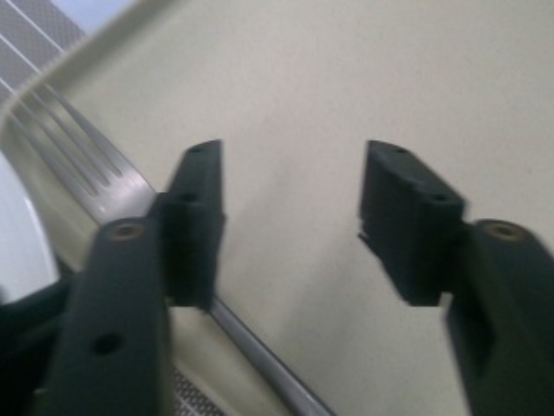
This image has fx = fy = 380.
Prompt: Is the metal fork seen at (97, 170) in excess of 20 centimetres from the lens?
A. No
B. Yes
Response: A. No

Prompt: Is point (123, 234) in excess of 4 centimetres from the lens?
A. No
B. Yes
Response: B. Yes

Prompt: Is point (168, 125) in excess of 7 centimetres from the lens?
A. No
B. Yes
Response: B. Yes

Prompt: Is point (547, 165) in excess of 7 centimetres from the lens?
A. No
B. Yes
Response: B. Yes

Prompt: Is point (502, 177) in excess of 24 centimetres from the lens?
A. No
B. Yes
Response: A. No

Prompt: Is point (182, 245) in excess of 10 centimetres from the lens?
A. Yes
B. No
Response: B. No

